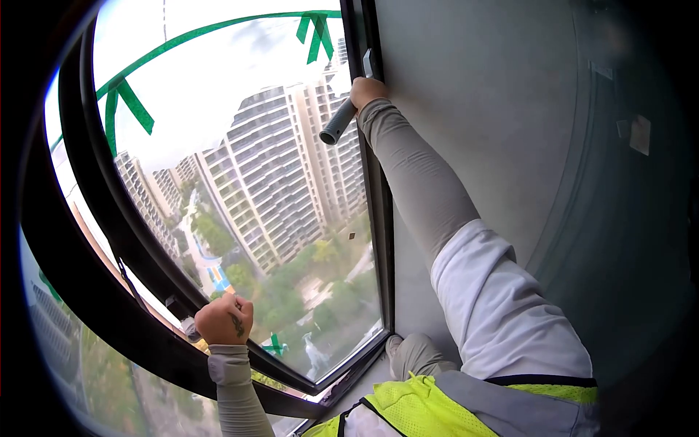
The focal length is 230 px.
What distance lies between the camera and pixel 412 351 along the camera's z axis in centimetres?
63.6

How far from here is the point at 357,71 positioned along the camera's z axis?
356mm

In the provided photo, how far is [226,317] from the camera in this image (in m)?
0.271

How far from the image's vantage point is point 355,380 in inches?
37.74

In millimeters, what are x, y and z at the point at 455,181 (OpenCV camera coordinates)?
(103, -54, 234)

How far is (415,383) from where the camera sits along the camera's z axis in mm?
226

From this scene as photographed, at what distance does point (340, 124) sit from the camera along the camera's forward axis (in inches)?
11.75

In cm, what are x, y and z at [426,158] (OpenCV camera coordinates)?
(7.2, -8.3, 24.5)

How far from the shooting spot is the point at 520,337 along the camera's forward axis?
4.94 inches

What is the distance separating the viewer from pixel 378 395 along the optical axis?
0.742 feet

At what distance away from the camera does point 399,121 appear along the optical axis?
26.6 centimetres
